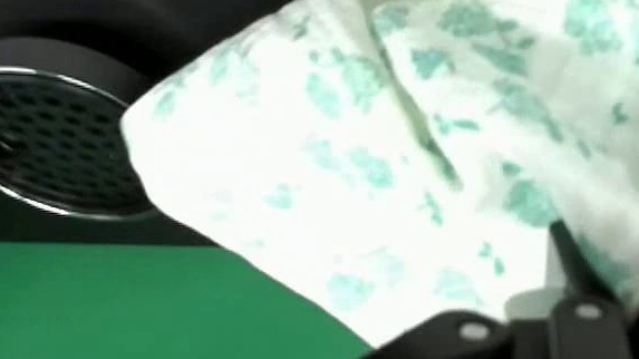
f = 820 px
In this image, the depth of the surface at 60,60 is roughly 297 mm.
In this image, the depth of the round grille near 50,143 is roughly 331 mm.
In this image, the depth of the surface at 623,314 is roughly 127 mm.
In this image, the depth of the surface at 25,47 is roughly 299 mm.
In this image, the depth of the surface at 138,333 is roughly 618 mm.
